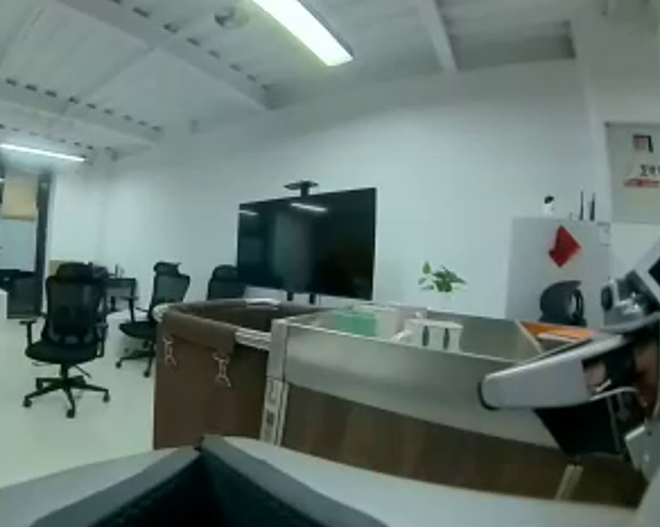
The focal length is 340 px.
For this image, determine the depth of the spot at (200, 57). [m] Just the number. 2.37
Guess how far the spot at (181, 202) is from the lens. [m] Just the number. 3.73
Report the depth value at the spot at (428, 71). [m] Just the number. 2.62
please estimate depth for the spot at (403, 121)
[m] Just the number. 2.70
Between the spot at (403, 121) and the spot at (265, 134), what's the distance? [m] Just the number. 1.33
